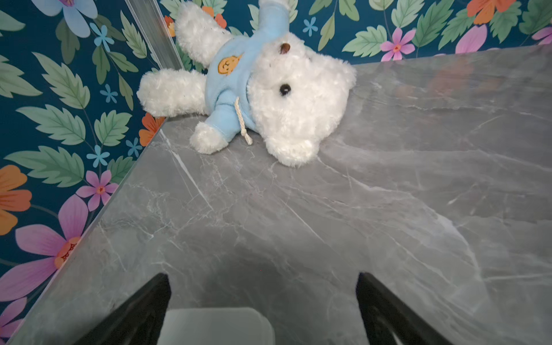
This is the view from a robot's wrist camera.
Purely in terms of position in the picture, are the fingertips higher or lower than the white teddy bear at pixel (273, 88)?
Lower.
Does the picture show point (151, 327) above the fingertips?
No.
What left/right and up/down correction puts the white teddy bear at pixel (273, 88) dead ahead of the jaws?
Right: 0.007 m; up: 0.071 m.
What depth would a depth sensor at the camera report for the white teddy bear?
About 0.209 m.
